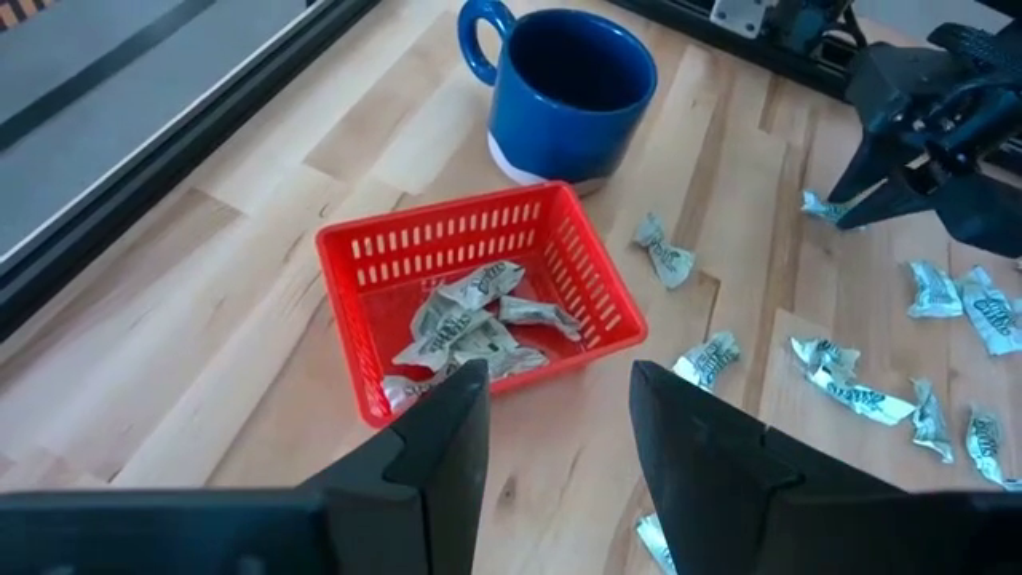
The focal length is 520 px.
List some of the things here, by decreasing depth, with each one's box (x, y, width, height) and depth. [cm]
- blue ceramic mug: [458, 0, 200, 195]; 39.8 cm
- red plastic basket: [316, 182, 332, 244]; 31.1 cm

